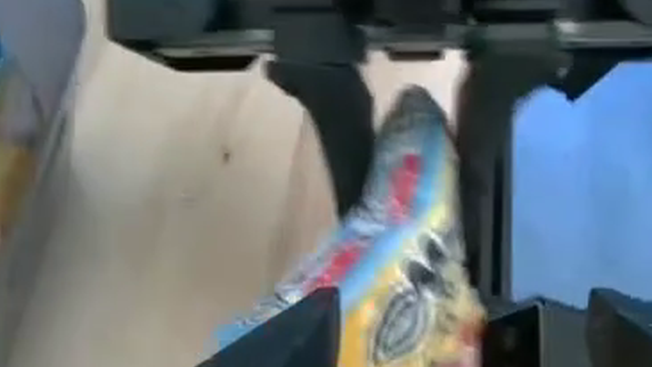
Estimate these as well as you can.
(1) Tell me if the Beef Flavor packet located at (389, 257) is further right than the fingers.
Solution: No.
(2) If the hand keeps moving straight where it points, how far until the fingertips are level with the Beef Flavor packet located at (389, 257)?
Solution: 1.2 inches.
